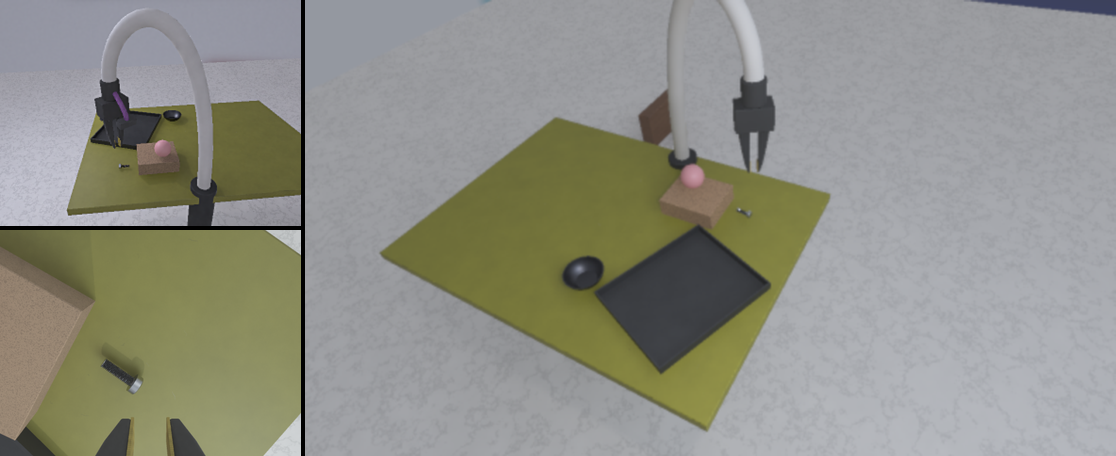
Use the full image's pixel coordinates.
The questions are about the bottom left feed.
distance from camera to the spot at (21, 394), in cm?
Roughly 23.0 cm from the viewpoint.
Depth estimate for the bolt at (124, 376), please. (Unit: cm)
The camera is 26.5 cm from the bolt at (124, 376).
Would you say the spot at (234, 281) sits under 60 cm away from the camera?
Yes.
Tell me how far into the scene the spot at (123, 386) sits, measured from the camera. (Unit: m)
Roughly 0.282 m from the viewpoint.
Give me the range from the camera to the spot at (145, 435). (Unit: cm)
29.9 cm, roughly.
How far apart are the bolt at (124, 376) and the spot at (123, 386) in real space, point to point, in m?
Looks like 0.021 m.
